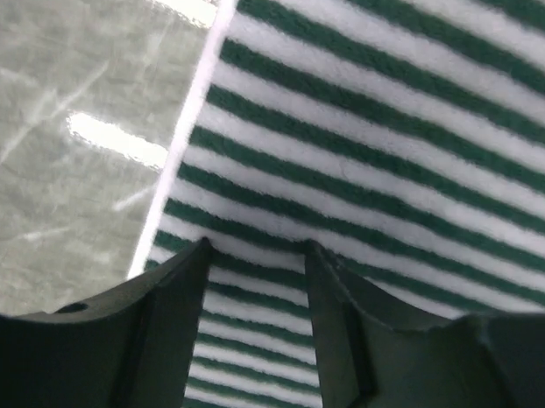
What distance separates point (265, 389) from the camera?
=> Roughly 19.0 cm
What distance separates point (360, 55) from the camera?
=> Roughly 12.2 cm
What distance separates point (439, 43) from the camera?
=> Roughly 12.1 cm
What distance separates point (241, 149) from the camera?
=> Roughly 13.4 cm
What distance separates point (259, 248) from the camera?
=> Roughly 15.2 cm
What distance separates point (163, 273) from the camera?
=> Roughly 10.2 cm
